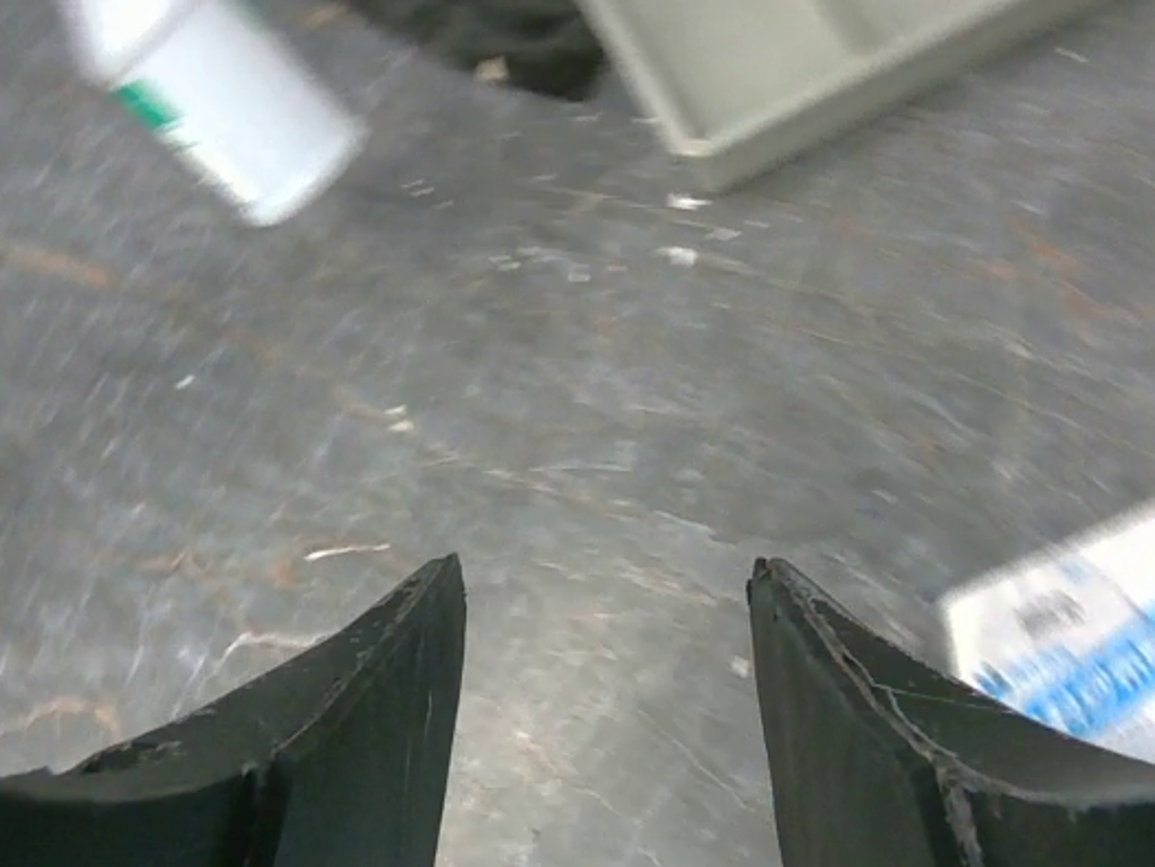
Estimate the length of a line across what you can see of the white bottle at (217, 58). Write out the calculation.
Actual size ≈ 4.3 cm
Edge pixels: (149, 127), (257, 19)
Size in the image = √((257 - 149)² + (127 - 19)²) = 153 px
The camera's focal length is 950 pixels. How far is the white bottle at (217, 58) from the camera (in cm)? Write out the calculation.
Depth = focal length × actual size / size in the image = 950 × 4.3 / 153 = 26.7 cm
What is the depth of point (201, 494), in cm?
39.0
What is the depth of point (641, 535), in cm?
33.7
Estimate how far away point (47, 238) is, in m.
0.466
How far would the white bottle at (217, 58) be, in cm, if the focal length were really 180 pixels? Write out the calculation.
Depth = focal length × actual size / size in the image = 180 × 4.3 / 153 = 5.1 cm
